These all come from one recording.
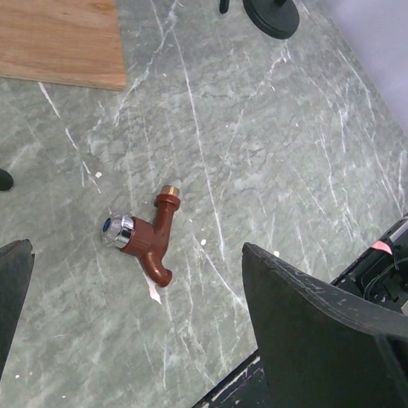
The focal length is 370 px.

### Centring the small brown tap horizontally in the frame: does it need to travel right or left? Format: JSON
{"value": "right"}

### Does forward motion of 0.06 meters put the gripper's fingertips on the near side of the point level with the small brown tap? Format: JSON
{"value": true}

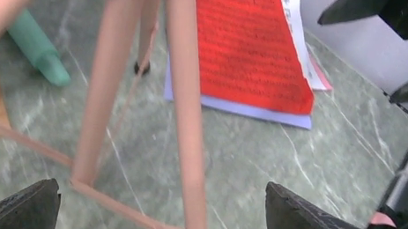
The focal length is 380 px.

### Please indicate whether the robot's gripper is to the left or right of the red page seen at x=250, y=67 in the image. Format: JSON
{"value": "left"}

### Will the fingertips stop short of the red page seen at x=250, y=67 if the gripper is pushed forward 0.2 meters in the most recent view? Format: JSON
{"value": true}

